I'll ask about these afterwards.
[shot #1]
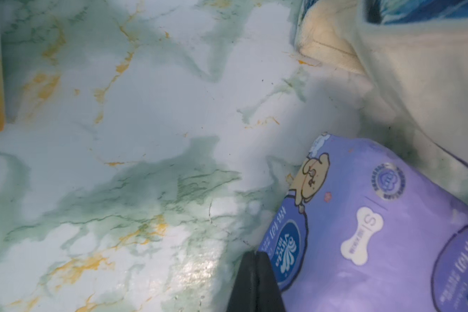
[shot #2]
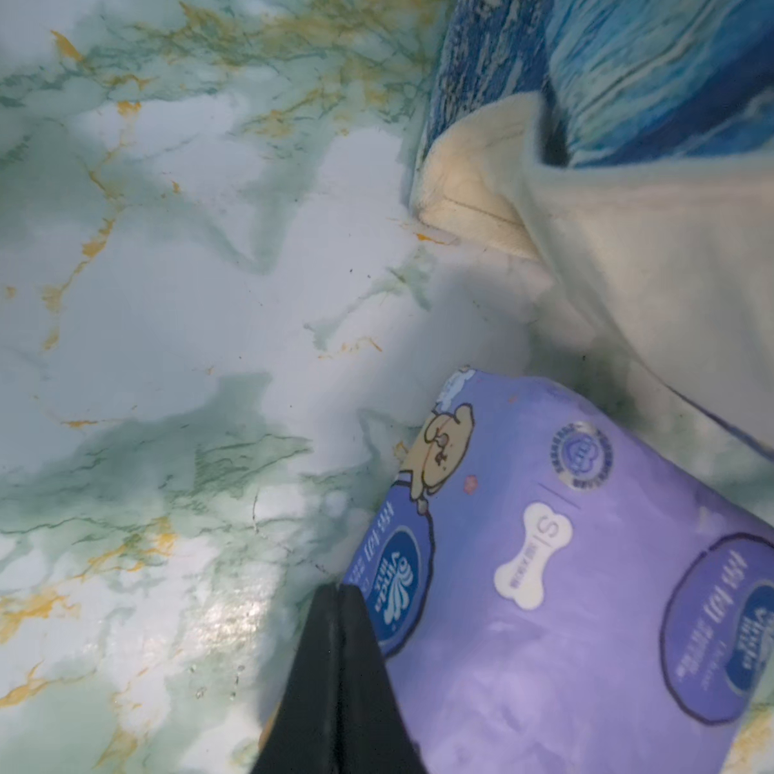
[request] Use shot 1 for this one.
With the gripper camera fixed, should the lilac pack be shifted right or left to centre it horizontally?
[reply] left
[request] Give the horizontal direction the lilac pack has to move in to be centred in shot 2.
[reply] left
